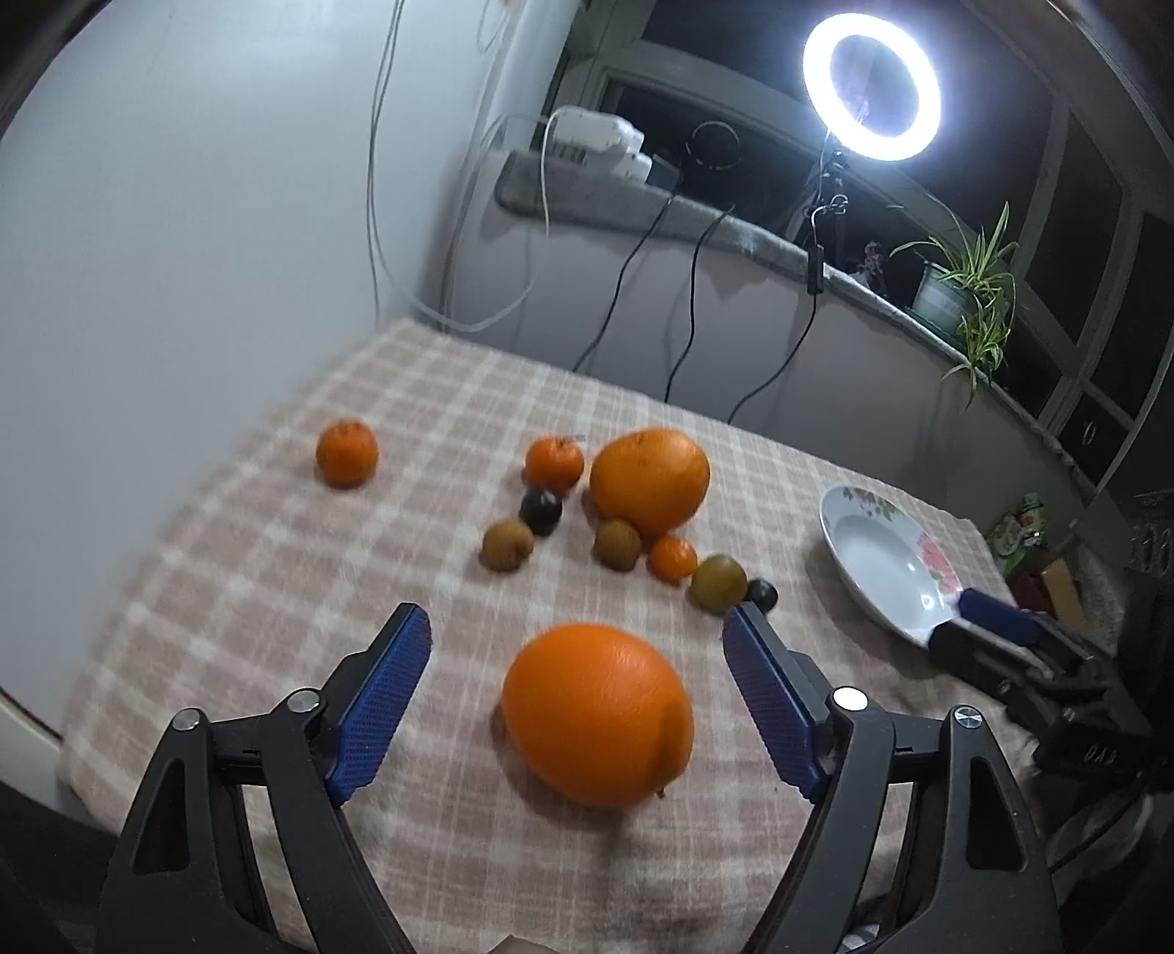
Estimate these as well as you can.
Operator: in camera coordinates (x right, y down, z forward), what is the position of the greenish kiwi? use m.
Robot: (0.077, 0.053, 0.238)
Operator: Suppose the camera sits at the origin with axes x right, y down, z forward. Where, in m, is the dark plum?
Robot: (-0.021, 0.014, 0.257)
